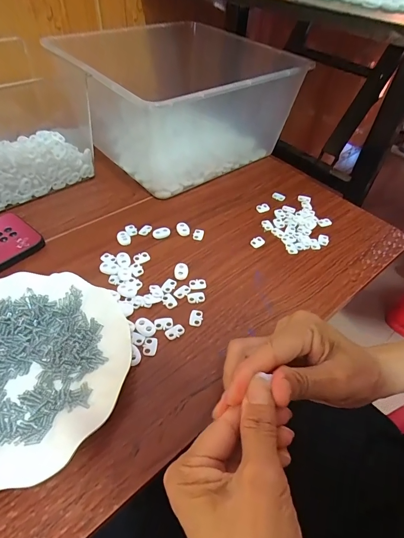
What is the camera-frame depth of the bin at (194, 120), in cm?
54.2
